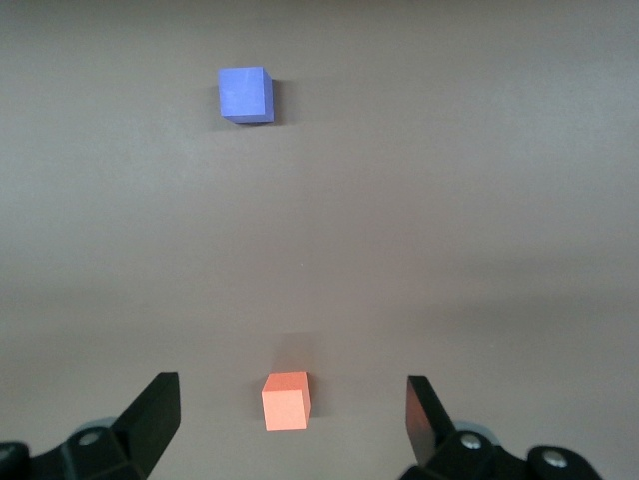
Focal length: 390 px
**If the gripper moved a little to the left in this view, would it get closer to the orange block at column 285, row 392?
A: yes B: no**
A

**From the camera's view, which side of the gripper, left or right, is opposite the side the blue block at column 245, row 87 is on?
A: left B: right**
B

